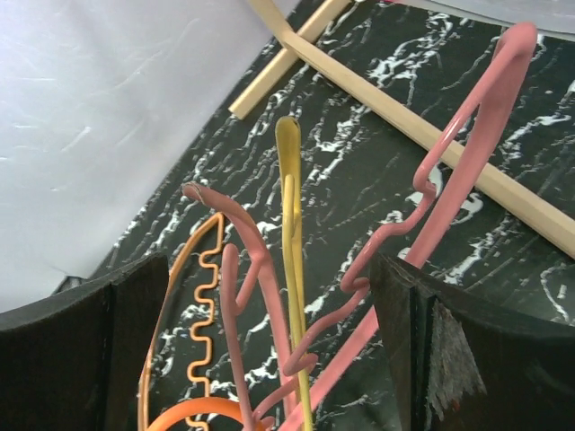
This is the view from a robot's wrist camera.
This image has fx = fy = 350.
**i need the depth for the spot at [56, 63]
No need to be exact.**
47 cm

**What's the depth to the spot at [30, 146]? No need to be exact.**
51 cm

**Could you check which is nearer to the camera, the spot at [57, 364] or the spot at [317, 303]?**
the spot at [57, 364]

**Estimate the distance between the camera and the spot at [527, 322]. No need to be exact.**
7 cm

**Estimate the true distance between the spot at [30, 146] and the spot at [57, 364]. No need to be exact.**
56 cm

